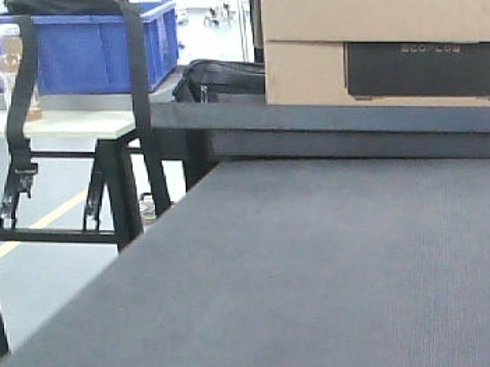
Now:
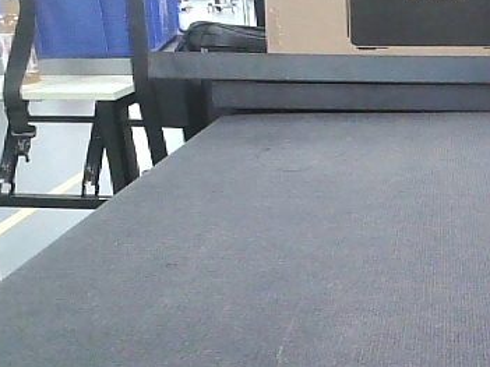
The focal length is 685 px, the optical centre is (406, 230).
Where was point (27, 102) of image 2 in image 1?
[29, 140]
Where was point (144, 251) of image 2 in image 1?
[150, 319]
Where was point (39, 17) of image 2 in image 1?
[42, 55]
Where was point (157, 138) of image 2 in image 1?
[157, 174]
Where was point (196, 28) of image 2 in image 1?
[195, 66]
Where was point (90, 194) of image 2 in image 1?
[91, 229]
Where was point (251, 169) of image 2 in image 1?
[252, 225]
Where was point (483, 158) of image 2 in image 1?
[476, 212]
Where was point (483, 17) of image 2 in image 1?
[476, 69]
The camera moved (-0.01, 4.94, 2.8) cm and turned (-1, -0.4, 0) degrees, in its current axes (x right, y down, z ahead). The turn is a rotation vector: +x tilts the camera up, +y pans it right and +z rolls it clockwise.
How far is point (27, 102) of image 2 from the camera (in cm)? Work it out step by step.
Same point in image 1: (29, 140)
Lens distortion: small
Corrected for the turn = (29, 140) rotated by (1, 0.4, 0) degrees = (34, 128)
Parallax in y = 128 - 102 = 26 px
Pixels from centre = 128 - 230 = -102 px
Depth = (focal length * move down - pixels from centre * move ahead) / parallax = (685 * 4.94 - (-102) * 2.8) / 26 = (3383.9 - (-285.6)) / 26 = 3669.5 / 26 = 141.1 cm
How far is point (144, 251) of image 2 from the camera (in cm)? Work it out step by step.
Same point in image 1: (150, 319)
Lens distortion: small
Corrected for the turn = (150, 319) rotated by (1, 0.4, 0) degrees = (156, 307)
Parallax in y = 307 - 251 = 56 px
Pixels from centre = 307 - 230 = 77 px
Depth = (focal length * move down - pixels from centre * move ahead) / parallax = (685 * 4.94 - 77 * 2.8) / 56 = (3383.9 - 215.6) / 56 = 3168.3 / 56 = 56.6 cm
